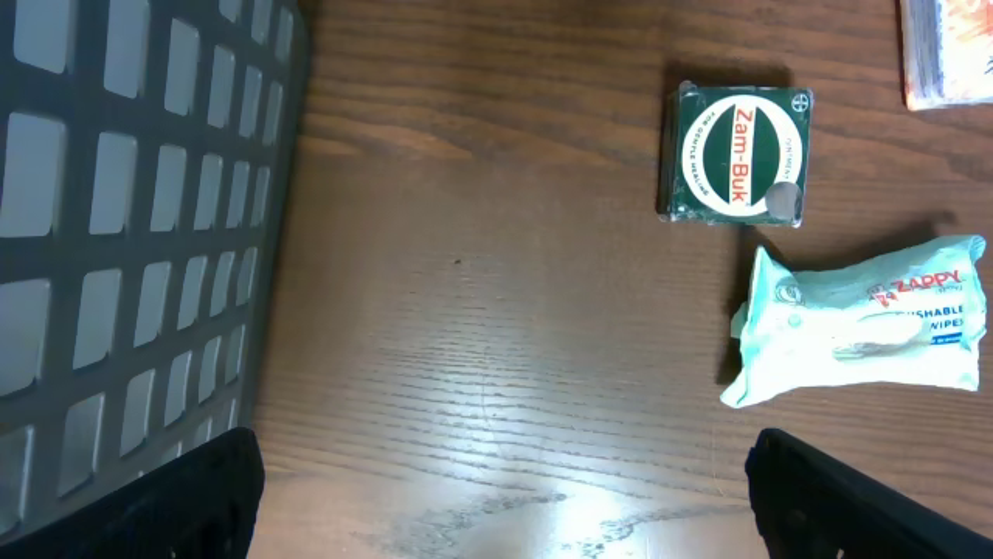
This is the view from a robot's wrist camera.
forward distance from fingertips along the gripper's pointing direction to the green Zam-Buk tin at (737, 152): 6.4 inches
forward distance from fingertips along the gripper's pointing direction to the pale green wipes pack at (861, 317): 4.9 inches
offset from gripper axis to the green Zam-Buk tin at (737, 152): 4.3 inches right, 0.9 inches up
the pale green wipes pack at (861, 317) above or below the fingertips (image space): above
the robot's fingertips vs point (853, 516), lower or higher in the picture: higher
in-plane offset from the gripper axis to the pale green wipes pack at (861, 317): 6.4 inches right, 1.6 inches down
